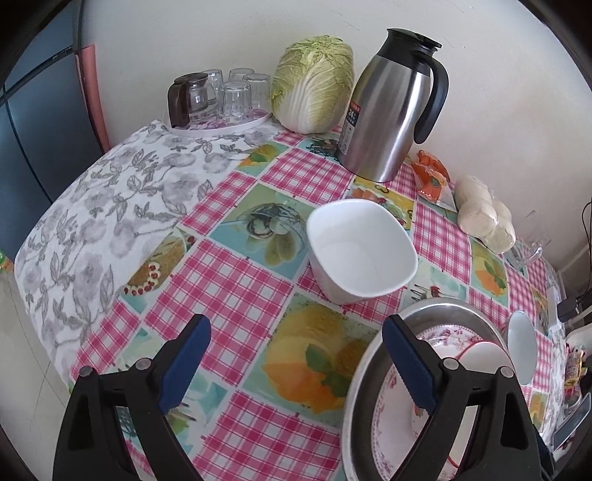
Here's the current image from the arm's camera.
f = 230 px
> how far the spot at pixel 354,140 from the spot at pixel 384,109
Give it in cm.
Roughly 7.7 centimetres.
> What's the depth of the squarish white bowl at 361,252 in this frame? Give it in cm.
Maybe 27.7 centimetres.
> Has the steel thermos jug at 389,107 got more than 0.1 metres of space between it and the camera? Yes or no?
Yes
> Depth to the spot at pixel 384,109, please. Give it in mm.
The camera is 270 millimetres from the spot at pixel 384,109.
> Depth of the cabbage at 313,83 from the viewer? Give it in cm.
Close to 30.1 centimetres.
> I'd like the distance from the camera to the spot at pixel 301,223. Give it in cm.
Roughly 29.4 centimetres from the viewpoint.
